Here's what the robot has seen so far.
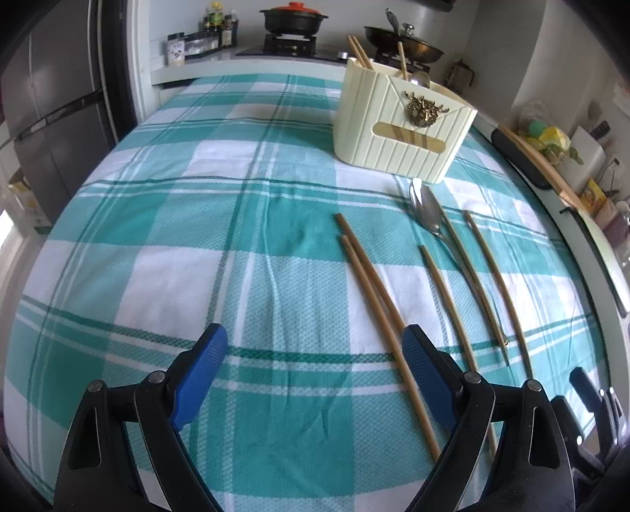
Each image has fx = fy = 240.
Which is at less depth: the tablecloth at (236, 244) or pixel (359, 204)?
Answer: the tablecloth at (236, 244)
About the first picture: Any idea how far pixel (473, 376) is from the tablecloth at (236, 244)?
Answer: roughly 184 mm
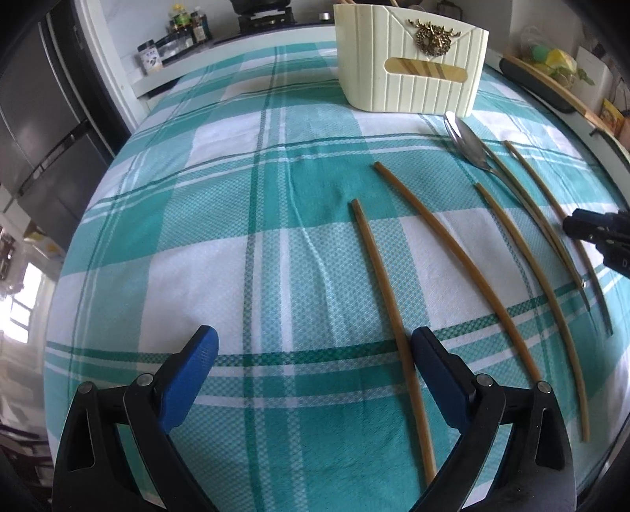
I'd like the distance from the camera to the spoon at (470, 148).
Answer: roughly 169 mm
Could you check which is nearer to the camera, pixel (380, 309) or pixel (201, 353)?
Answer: pixel (201, 353)
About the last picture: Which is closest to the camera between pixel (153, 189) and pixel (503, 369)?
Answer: pixel (503, 369)
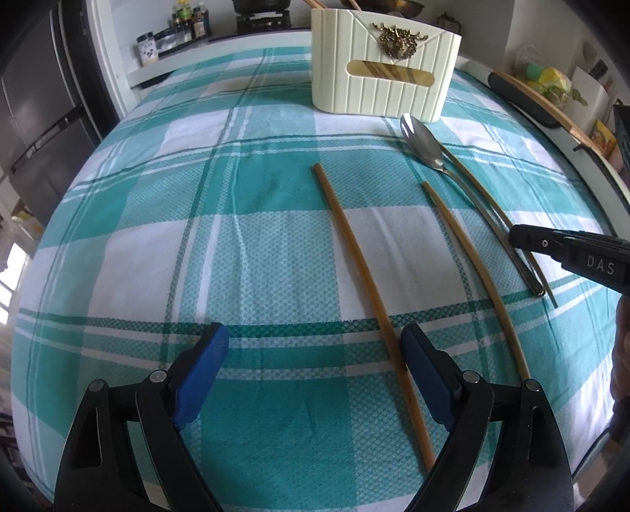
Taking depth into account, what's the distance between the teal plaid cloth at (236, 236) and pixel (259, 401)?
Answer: roughly 99 mm
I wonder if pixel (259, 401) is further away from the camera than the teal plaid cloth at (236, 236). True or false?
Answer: false
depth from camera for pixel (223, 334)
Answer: roughly 109 mm
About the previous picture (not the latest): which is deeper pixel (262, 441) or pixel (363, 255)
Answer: pixel (363, 255)
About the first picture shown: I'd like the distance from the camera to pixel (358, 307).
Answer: roughly 177 mm
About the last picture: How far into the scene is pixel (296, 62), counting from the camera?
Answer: roughly 376 mm
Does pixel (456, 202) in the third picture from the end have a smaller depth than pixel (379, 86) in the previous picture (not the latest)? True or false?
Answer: false
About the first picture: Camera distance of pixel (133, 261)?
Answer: roughly 168 mm
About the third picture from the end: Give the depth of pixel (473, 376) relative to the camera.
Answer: roughly 68 mm
